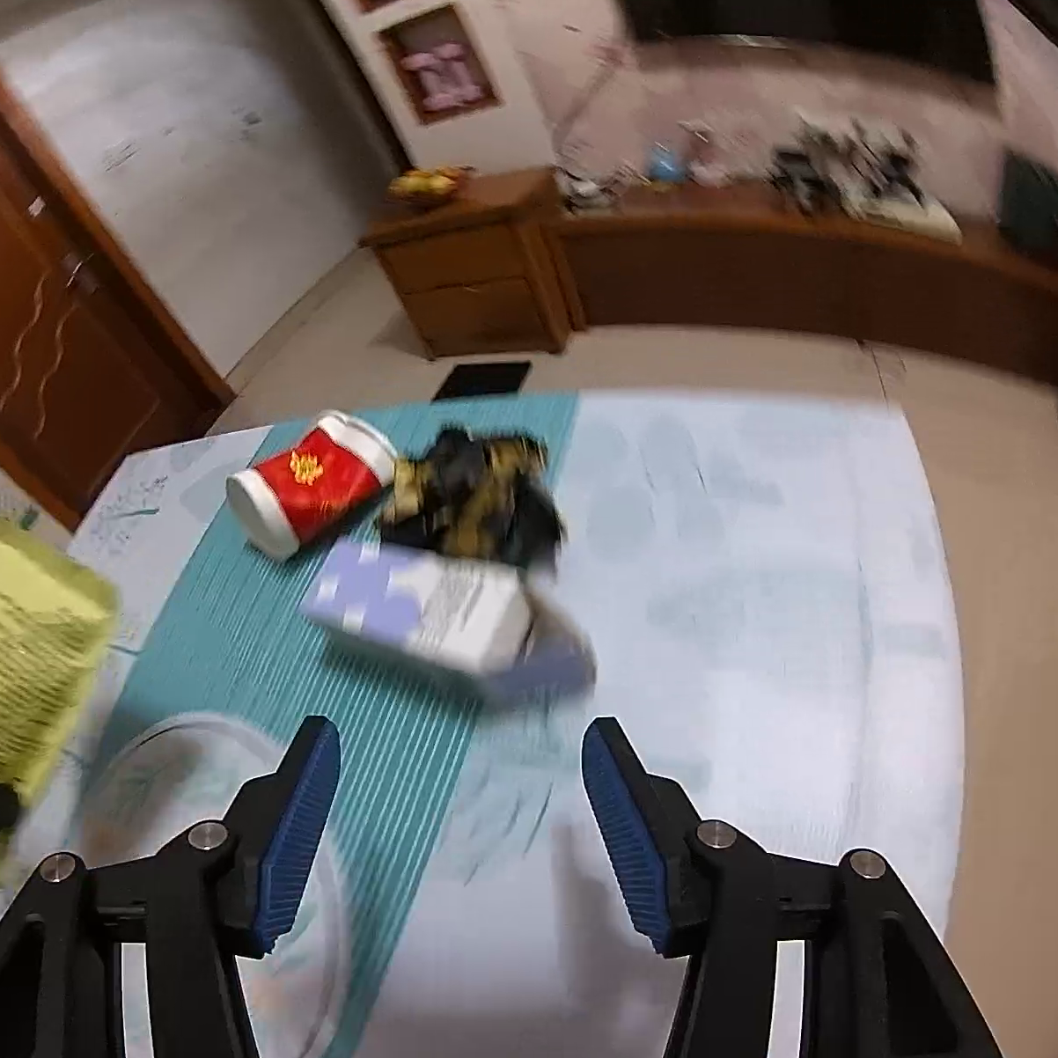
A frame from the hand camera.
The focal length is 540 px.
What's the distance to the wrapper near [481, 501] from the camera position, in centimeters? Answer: Maybe 20.8 centimeters.
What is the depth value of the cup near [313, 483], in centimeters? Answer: Somewhere near 27.8 centimeters.
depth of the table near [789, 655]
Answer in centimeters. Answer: Roughly 17.8 centimeters.
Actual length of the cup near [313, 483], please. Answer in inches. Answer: It's about 3.8 inches long.
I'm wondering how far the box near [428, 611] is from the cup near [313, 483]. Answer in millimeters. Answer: ~119 millimeters
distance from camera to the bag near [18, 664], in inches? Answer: 6.8 inches or so.
